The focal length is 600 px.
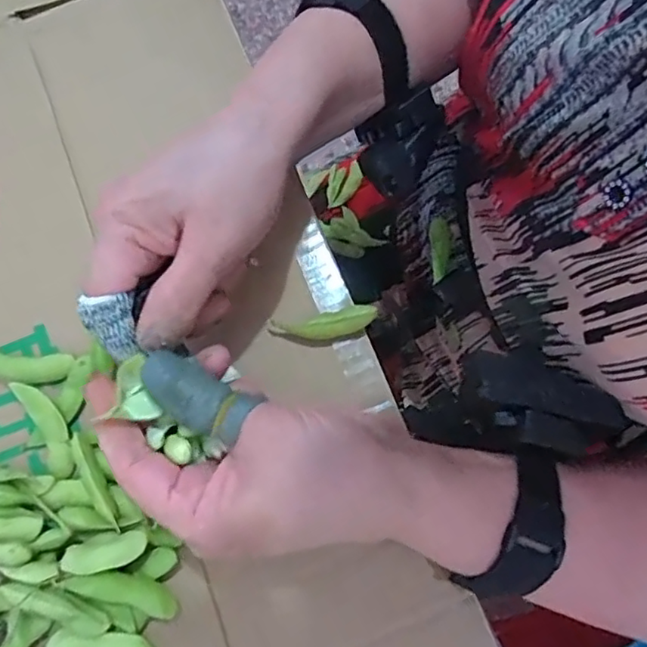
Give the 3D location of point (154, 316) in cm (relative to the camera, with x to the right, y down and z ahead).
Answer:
(-7.1, -0.3, 24.9)

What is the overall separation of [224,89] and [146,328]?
0.561 feet

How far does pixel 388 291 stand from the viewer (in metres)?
0.553

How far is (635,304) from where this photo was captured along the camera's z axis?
24.6cm

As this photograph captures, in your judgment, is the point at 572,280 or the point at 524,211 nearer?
the point at 572,280

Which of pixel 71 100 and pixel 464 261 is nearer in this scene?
pixel 71 100

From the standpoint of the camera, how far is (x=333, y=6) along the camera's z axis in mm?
290

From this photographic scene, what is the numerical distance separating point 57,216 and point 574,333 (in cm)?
28.2

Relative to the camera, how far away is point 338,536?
0.766ft

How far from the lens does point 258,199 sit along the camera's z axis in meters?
0.247

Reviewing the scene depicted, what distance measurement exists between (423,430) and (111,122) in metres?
0.363

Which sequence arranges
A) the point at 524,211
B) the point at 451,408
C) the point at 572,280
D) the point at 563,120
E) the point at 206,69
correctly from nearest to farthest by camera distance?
the point at 563,120
the point at 572,280
the point at 524,211
the point at 206,69
the point at 451,408

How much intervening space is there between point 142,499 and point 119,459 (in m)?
0.018

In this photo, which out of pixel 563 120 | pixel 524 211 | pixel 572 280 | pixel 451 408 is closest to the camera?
pixel 563 120

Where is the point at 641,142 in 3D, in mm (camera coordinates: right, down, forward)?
(124, -71, 233)

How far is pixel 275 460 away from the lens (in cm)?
22.2

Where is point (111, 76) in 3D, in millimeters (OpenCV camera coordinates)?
(-125, -146, 352)

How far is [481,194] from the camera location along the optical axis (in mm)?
389

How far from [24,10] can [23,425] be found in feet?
0.802

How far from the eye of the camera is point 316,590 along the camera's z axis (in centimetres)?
28.2

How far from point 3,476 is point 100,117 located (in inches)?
8.03

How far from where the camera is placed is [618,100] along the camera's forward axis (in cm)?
23.1

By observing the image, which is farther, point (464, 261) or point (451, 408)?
point (451, 408)
